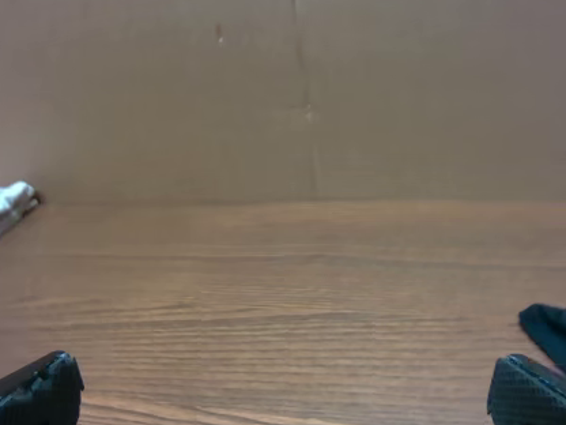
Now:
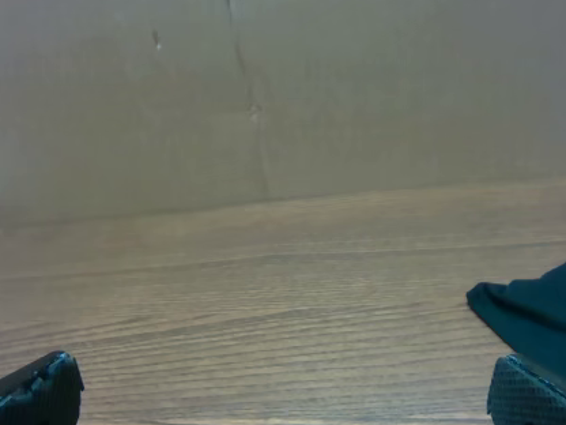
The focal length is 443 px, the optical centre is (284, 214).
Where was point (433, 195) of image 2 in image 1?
[485, 209]
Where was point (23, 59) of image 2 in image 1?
[91, 44]
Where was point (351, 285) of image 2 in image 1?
[397, 293]
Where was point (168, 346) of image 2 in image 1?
[211, 335]
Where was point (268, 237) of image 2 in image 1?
[314, 237]
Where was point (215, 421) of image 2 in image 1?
[256, 415]
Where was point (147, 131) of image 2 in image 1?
[202, 122]
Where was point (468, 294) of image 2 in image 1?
[521, 315]
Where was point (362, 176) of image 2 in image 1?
[413, 183]
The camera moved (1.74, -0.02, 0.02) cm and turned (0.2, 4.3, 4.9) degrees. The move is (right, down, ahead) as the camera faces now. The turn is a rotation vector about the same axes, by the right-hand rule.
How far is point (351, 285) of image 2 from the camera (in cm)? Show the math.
In image 1: (397, 293)
Lens distortion: small
With the camera's turn undone = (397, 293) rotated by (-0.2, -4.3, -4.9) degrees = (369, 285)
Shift in x = 369 - 351 = 18 px
Pixels from centre = 369 - 284 = 85 px
Depth = (focal length * move right - pixels from centre * move ahead) / shift = (443 * 1.74 - 85 * 0.02) / 18 = (770.82 - 1.7) / 18 = 769.12 / 18 = 42.7 cm
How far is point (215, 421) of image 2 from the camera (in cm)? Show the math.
In image 1: (256, 415)
Lens distortion: small
With the camera's turn undone = (256, 415) rotated by (-0.2, -4.3, -4.9) degrees = (240, 421)
Shift in x = 240 - 215 = 25 px
Pixels from centre = 240 - 284 = -44 px
Depth = (focal length * move right - pixels from centre * move ahead) / shift = (443 * 1.74 - (-44) * 0.02) / 25 = (770.82 - (-0.88)) / 25 = 771.7 / 25 = 30.9 cm
